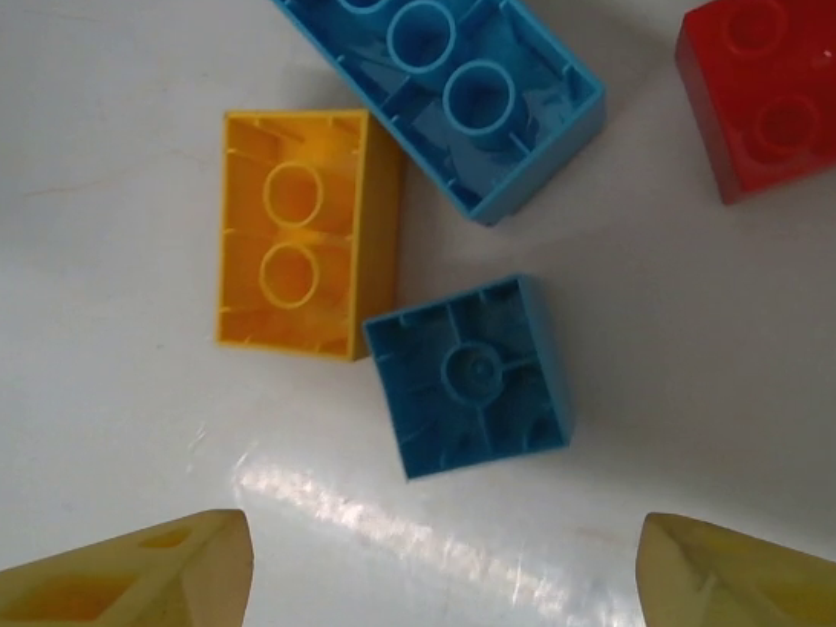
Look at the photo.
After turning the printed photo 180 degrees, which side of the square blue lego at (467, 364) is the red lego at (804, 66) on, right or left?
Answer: Left.
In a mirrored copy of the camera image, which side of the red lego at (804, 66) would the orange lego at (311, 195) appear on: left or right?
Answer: Right.
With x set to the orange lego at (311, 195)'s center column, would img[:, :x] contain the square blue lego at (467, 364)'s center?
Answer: No.
